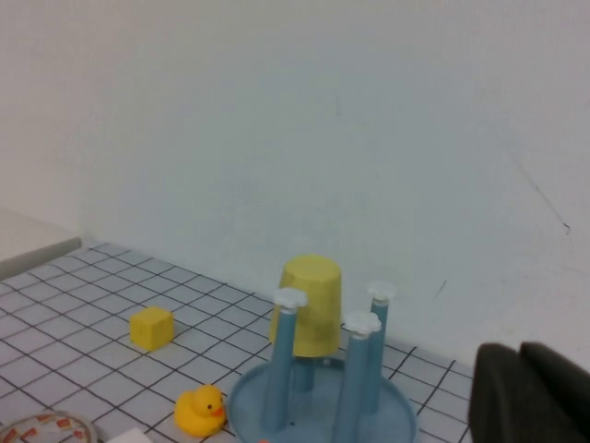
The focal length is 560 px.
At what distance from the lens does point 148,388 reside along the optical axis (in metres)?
0.508

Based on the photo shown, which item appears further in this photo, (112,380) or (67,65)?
(67,65)

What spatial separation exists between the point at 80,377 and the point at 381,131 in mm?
370

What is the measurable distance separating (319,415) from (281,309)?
11.8 centimetres

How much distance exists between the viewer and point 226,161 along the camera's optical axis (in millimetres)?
670

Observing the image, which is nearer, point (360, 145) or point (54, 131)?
point (360, 145)

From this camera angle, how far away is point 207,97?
0.656 m

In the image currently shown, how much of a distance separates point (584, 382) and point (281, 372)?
370mm

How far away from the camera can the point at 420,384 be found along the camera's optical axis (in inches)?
21.39

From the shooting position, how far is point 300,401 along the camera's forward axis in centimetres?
50.2

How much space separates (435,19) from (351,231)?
22.7cm

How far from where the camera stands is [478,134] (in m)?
0.516

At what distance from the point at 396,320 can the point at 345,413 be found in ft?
0.647

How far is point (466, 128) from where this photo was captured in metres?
0.520

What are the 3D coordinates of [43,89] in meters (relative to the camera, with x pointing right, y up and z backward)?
(-0.346, 0.197, -0.798)

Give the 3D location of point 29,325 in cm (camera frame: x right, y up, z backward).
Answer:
(-26.7, -10.0, -58.1)

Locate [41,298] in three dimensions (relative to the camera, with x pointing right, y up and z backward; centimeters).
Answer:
(-27.7, -7.9, -63.1)

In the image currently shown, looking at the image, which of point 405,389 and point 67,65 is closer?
point 405,389

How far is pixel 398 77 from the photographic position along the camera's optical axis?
1.762 ft

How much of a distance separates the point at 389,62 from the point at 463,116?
0.088 metres

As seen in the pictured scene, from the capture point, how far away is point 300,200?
634 millimetres
